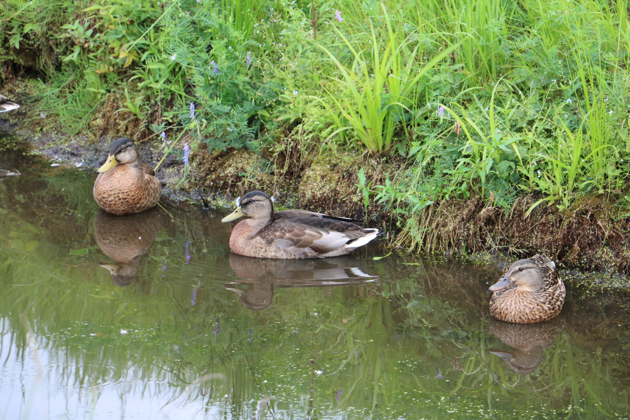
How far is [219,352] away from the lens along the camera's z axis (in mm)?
7105

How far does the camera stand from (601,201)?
912 centimetres

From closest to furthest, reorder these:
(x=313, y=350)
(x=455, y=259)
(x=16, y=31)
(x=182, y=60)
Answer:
(x=313, y=350), (x=455, y=259), (x=182, y=60), (x=16, y=31)

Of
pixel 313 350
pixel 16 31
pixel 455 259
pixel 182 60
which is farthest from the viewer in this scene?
pixel 16 31

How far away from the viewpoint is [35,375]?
6672mm

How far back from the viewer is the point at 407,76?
1010 centimetres

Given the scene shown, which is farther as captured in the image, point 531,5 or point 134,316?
point 531,5

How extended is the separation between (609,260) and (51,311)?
162 inches

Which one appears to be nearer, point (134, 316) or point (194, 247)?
point (134, 316)

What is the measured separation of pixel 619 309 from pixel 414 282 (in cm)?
159

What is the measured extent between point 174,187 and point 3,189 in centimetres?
176

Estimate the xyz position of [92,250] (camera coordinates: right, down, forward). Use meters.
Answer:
(-1.85, 0.34, 9.92)

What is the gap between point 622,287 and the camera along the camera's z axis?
28.8ft

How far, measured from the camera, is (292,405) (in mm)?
6262

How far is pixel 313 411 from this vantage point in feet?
20.4

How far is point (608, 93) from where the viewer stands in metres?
9.39

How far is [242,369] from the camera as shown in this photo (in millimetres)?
6809

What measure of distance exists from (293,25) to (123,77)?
320 centimetres

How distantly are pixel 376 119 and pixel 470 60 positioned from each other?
962 millimetres

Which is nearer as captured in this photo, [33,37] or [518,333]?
[518,333]

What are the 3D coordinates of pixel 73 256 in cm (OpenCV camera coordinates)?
(-195, 37, 963)

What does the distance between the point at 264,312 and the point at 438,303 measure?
129cm

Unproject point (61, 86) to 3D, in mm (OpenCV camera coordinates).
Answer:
(-3129, -1519, 14727)
